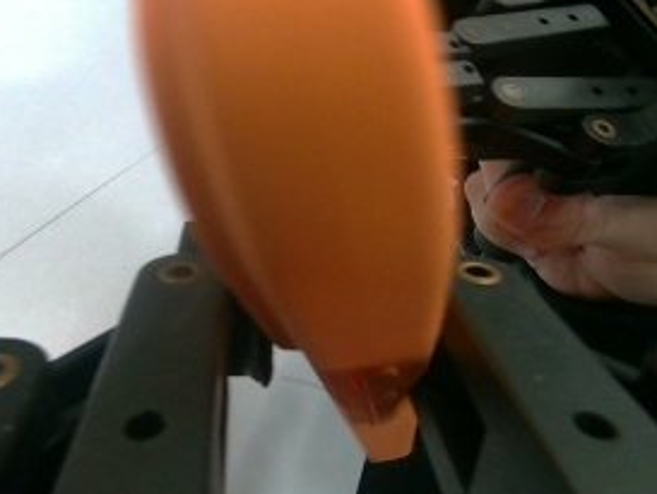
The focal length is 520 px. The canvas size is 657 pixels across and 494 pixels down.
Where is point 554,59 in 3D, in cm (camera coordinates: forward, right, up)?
(15.4, 6.3, 5.3)

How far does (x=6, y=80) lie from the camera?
23.3cm

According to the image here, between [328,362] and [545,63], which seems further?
[545,63]

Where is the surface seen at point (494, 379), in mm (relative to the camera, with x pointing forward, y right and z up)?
(65, 19, -16)

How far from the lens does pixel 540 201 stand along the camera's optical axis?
15.7cm

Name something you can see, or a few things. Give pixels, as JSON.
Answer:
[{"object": "case", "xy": [309, 157]}]

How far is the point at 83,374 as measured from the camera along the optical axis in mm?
69

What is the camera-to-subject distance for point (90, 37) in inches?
11.46

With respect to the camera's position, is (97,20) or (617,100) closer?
(617,100)

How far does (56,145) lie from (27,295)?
82mm

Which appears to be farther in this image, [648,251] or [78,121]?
[78,121]

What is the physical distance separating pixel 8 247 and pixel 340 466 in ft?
0.63

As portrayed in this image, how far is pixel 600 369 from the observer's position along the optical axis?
0.216ft

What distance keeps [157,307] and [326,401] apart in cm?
23.1

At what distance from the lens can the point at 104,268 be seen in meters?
0.23

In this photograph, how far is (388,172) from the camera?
0.168 feet

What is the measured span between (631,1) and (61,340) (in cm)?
22.0

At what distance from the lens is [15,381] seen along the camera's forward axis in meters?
0.06
